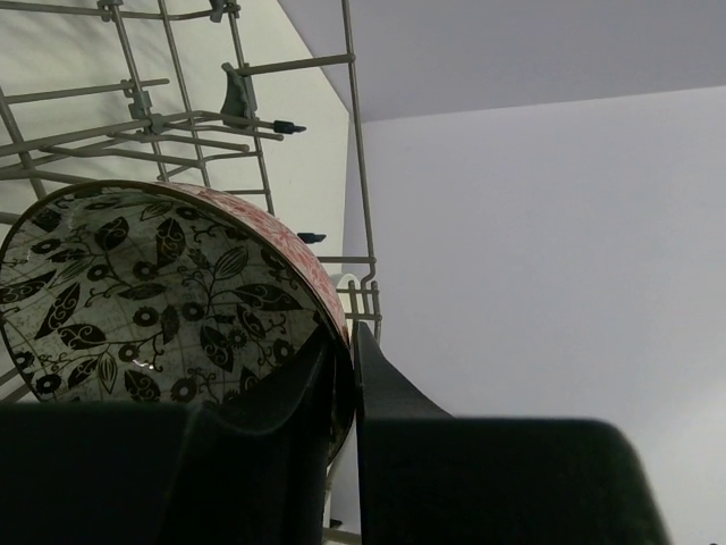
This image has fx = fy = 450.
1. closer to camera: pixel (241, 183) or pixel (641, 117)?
pixel (241, 183)
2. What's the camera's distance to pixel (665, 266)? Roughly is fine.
around 0.66 metres
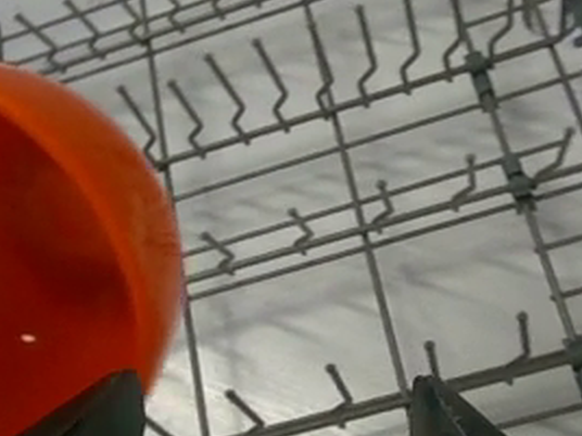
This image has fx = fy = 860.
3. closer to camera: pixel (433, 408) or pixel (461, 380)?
pixel (433, 408)
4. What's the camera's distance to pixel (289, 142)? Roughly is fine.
around 0.54 metres
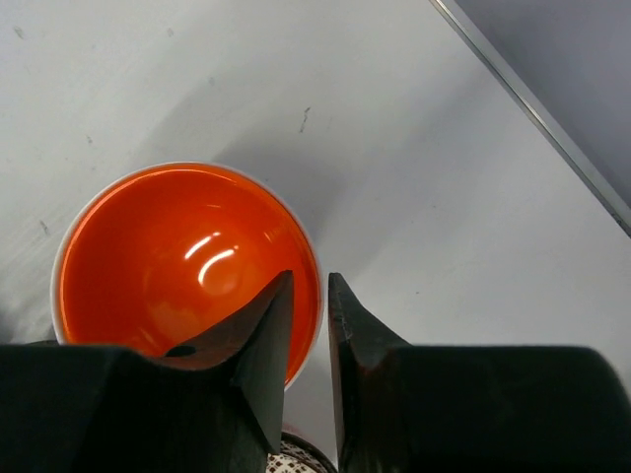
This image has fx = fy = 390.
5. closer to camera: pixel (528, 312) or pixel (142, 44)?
pixel (142, 44)
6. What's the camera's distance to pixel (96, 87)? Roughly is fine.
around 0.24 metres
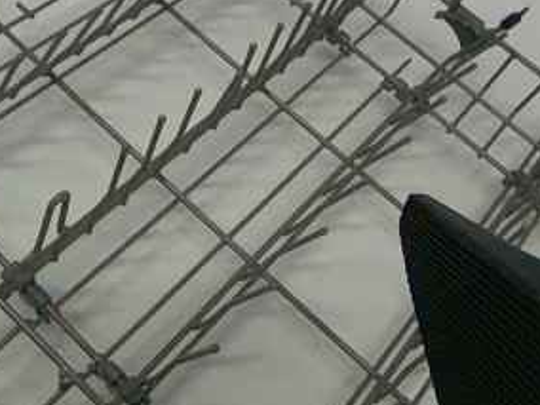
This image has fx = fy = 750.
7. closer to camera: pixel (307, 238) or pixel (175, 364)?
pixel (175, 364)
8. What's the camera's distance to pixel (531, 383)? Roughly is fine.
around 0.09 metres
